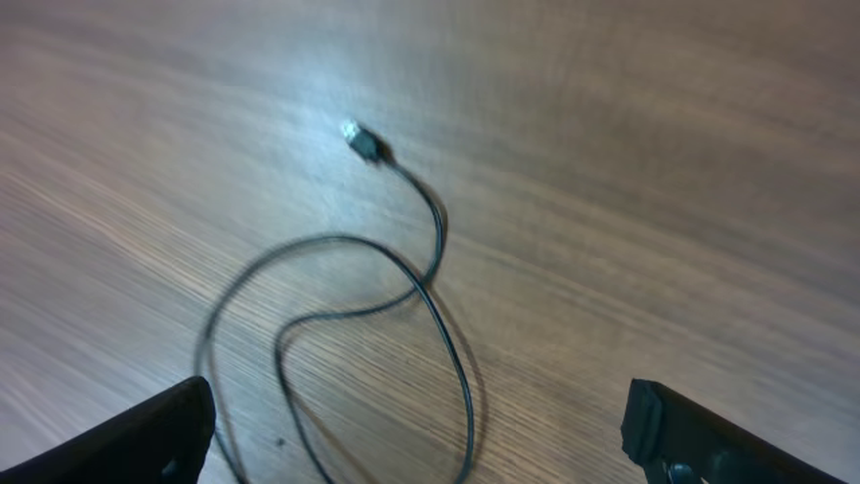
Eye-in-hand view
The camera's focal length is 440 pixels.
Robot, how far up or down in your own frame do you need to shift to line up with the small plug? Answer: 1.8 cm up.
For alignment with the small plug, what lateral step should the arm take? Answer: 3.6 cm left.
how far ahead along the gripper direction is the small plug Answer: Around 18.3 cm.
